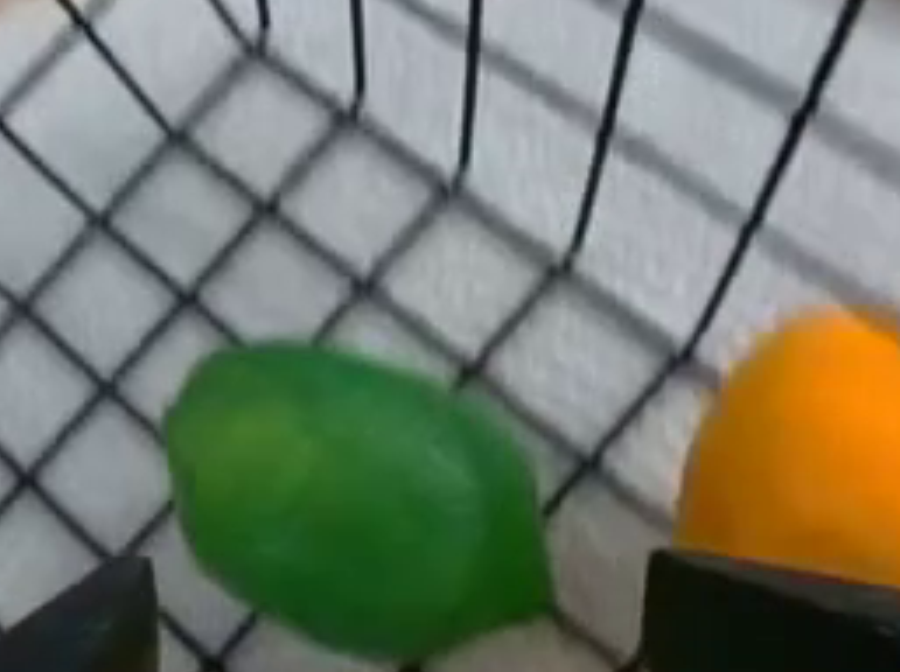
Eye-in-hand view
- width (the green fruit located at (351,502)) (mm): 47
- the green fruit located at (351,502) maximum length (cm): 7.1
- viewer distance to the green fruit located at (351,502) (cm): 18.0
